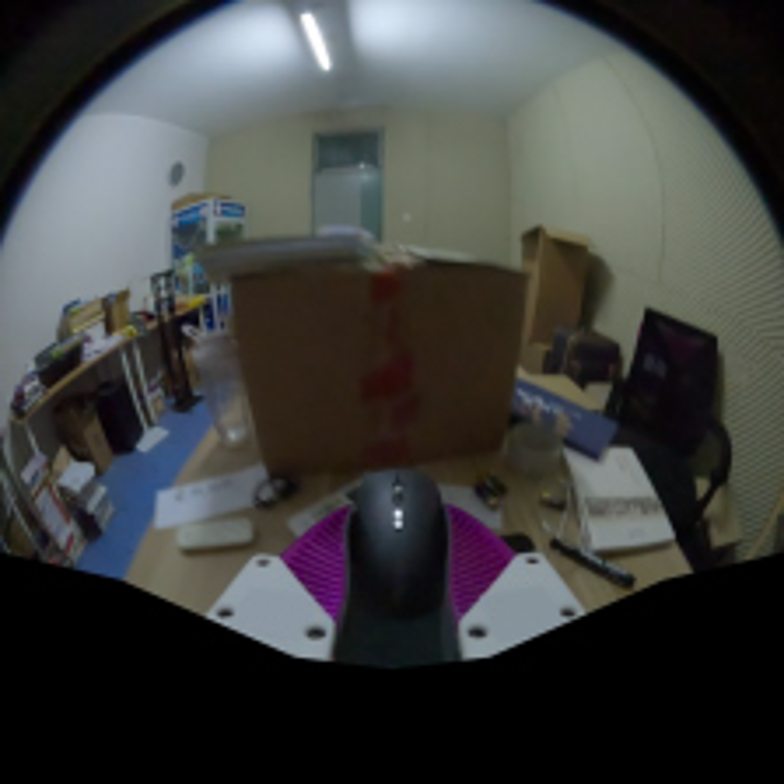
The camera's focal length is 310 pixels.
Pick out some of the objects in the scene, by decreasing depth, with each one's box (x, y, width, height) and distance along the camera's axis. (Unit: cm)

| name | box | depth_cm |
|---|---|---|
| brown cardboard box | [522, 343, 28, 31] | 199.4 |
| brown cardboard box | [522, 228, 66, 115] | 171.1 |
| blue book | [511, 378, 105, 80] | 52.1 |
| clear plastic cup | [508, 424, 56, 52] | 49.9 |
| clear plastic bottle | [189, 332, 63, 116] | 44.8 |
| white paper sheet | [154, 466, 112, 62] | 39.3 |
| brown cardboard box | [231, 248, 291, 224] | 39.3 |
| white book | [564, 448, 112, 105] | 35.6 |
| black marker pen | [550, 539, 87, 49] | 24.4 |

